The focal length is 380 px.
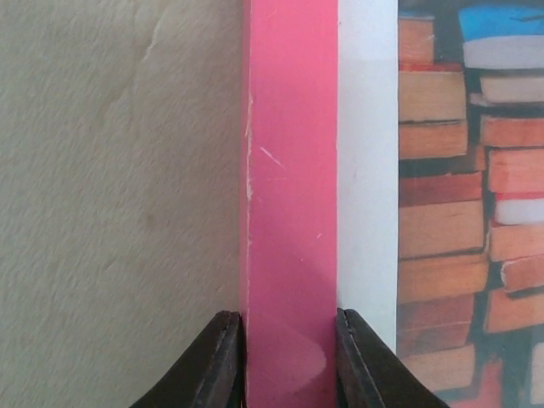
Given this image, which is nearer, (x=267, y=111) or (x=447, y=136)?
(x=267, y=111)

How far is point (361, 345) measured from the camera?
71 millimetres

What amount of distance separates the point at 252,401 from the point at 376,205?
0.190 feet

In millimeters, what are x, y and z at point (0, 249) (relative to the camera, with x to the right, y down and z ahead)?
(-64, 11, 91)

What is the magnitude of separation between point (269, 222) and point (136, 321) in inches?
1.75

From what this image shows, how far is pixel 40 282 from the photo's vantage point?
0.304 feet

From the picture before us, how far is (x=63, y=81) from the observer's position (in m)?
0.094

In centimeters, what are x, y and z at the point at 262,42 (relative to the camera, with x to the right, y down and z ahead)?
(-0.2, -3.5, 8.2)

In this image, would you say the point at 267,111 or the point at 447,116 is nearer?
the point at 267,111

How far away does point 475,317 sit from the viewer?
10.8cm

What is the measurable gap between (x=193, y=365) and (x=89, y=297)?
43 millimetres

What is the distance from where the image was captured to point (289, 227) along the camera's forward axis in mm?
81

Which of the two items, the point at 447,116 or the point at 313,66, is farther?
the point at 447,116

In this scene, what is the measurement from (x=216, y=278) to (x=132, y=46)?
0.206 ft

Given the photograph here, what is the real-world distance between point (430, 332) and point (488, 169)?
50 mm

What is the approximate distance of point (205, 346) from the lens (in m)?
0.073

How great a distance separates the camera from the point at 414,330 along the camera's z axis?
0.346 feet

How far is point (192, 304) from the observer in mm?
99

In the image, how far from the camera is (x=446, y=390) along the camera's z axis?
0.106 m

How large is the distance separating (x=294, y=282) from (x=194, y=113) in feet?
0.166

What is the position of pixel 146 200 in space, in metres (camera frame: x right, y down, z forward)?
(-0.032, -0.001, 0.097)
